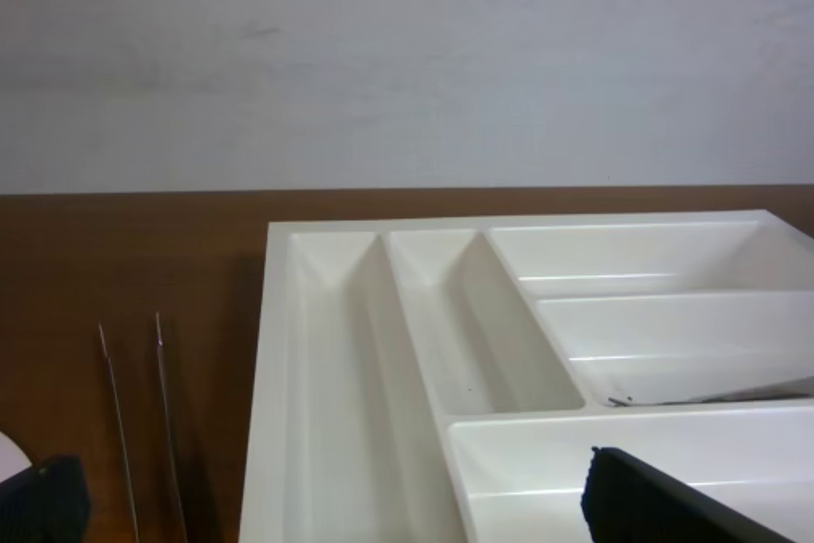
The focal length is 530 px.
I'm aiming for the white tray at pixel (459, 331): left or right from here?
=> right
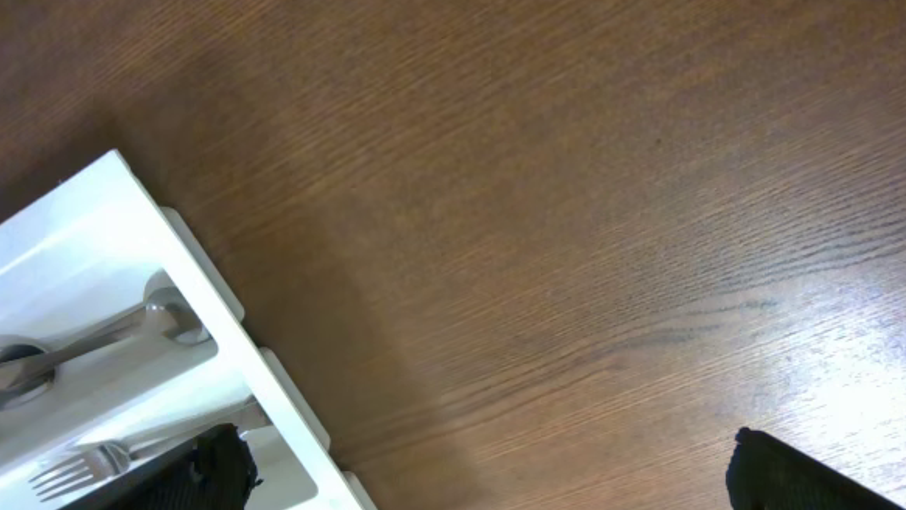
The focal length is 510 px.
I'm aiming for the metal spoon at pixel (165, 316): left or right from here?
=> left
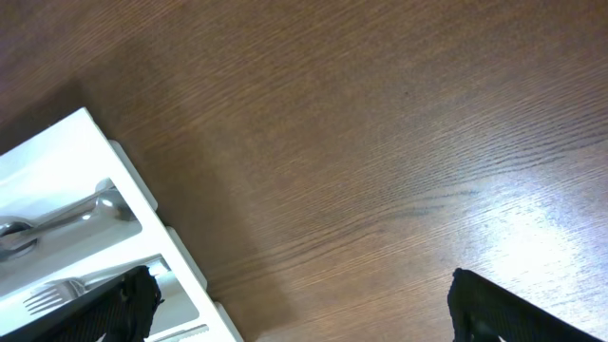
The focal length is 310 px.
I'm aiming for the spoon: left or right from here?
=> left
